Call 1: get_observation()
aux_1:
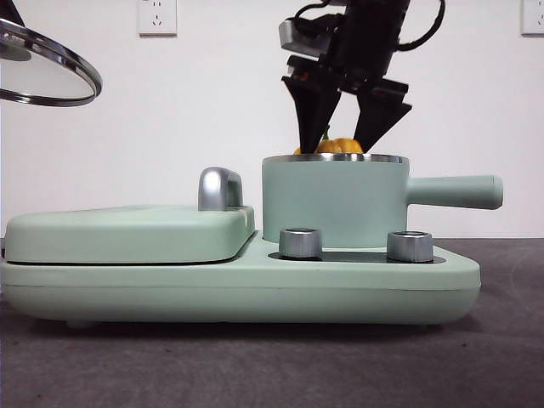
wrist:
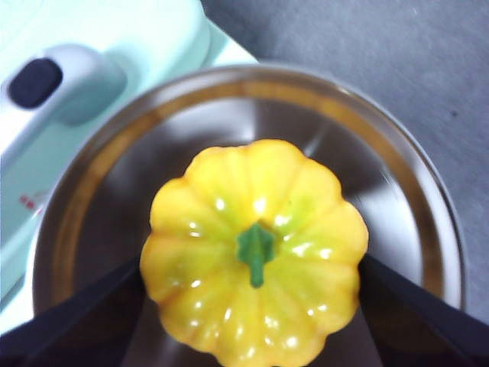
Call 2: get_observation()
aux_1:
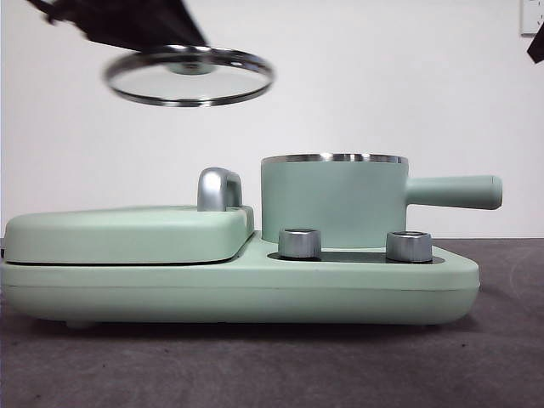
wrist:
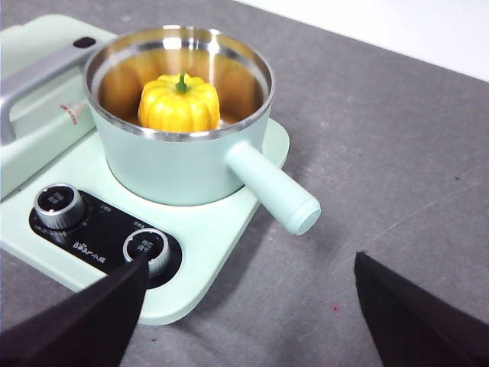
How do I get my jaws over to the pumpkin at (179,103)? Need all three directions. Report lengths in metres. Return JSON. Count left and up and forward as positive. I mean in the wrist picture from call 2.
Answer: {"left_m": 0.067, "up_m": 0.024, "forward_m": 0.223}
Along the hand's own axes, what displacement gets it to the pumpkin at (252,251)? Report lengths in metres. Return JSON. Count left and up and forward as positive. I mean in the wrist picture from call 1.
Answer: {"left_m": 0.000, "up_m": 0.015, "forward_m": -0.015}
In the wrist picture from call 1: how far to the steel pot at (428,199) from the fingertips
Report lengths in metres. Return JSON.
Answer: {"answer_m": 0.065}
